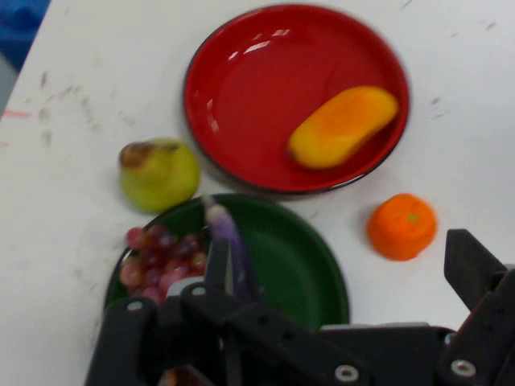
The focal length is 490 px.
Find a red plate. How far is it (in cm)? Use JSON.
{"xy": [242, 96], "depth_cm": 54.5}
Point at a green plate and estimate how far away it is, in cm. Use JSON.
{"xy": [306, 257], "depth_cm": 46.6}
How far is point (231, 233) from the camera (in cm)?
45.5
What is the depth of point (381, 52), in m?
0.53
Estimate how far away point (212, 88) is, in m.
0.55
